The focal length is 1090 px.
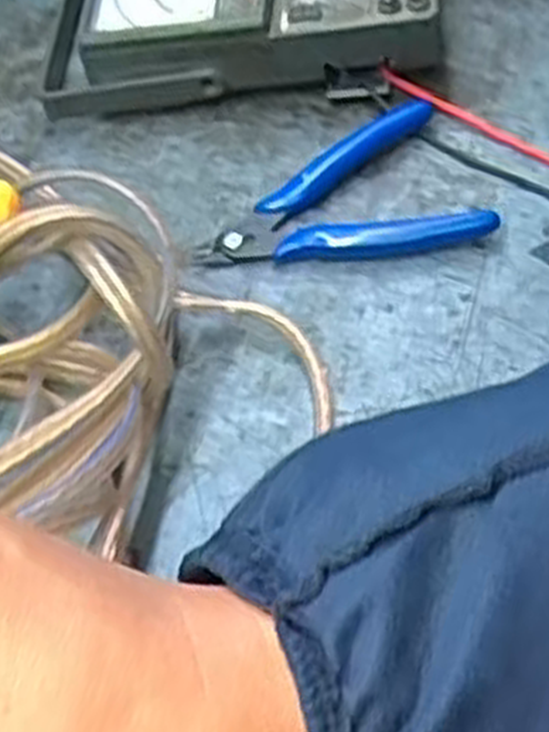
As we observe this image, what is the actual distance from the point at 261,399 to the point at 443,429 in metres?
0.148

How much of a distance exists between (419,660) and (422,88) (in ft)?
1.078

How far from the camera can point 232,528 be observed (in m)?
0.281

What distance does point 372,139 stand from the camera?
18.79 inches

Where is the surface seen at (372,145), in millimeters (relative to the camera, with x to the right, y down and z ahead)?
(44, -98, 478)

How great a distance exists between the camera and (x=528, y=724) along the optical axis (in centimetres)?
24.8

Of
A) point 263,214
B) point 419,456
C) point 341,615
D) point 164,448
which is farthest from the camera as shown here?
point 263,214

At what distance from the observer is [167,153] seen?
1.663 ft

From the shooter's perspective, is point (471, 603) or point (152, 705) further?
point (471, 603)

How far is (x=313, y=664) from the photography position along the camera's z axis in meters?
0.242

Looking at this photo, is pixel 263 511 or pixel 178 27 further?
pixel 178 27

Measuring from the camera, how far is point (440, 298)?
435 millimetres

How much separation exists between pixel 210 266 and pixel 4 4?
0.247 m

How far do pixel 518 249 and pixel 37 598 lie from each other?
0.284m

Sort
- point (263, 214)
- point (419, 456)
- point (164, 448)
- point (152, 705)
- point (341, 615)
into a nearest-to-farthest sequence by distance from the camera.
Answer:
point (152, 705)
point (341, 615)
point (419, 456)
point (164, 448)
point (263, 214)

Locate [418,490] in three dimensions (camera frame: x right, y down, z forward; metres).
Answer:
(0.035, 0.030, 0.260)

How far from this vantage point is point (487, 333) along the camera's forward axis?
42.2cm

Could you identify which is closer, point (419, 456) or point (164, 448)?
point (419, 456)

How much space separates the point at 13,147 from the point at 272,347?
0.185 metres

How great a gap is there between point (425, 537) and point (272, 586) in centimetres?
3.7

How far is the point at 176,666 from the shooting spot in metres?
0.230

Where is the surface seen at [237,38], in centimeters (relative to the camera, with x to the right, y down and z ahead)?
(-1.7, -14.7, 48.9)

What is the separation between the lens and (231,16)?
1.586ft
